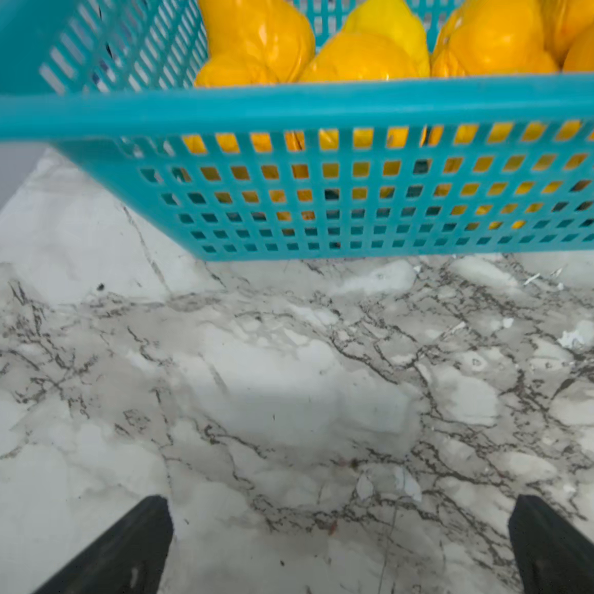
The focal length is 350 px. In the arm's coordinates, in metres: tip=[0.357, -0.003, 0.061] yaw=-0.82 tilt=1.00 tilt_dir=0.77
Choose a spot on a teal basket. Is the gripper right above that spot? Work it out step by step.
Teal basket: at (369, 101)
Where the gripper would land: (336, 518)
Error right in the picture: about 0.011 m
Error up in the picture: about 0.083 m
Picture right, in the arm's axes = (cos(yaw), sin(yaw)) = (cos(-0.82), sin(-0.82)) = (0.682, -0.731)
Picture up, in the arm's axes = (-sin(yaw), cos(yaw)) = (0.731, 0.682)
Move = error right * picture right + error up * picture up = 0.011 * (0.682, -0.731) + 0.083 * (0.731, 0.682) = (0.068, 0.049) m
Goal = tip + move = (0.357, -0.003) + (0.068, 0.049) = (0.425, 0.046) m
Distance to move = sqrt(0.068^2 + 0.049^2) = 0.084 m
Lined up (within 0.02 m)? 0.084 >= 0.02, so no
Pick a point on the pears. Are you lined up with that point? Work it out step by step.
Pears: at (257, 37)
Where the gripper would land: (336, 518)
Error right in the picture: about -0.042 m
Error up in the picture: about 0.220 m
Picture right, in the arm's axes = (cos(yaw), sin(yaw)) = (cos(-0.82), sin(-0.82)) = (0.682, -0.731)
Picture up, in the arm's axes = (-sin(yaw), cos(yaw)) = (0.731, 0.682)
Move = error right * picture right + error up * picture up = -0.042 * (0.682, -0.731) + 0.220 * (0.731, 0.682) = (0.132, 0.181) m
Goal = tip + move = (0.357, -0.003) + (0.132, 0.181) = (0.489, 0.178) m
Distance to move = sqrt(0.132^2 + 0.181^2) = 0.224 m
Lined up (within 0.02 m)? 0.224 >= 0.02, so no
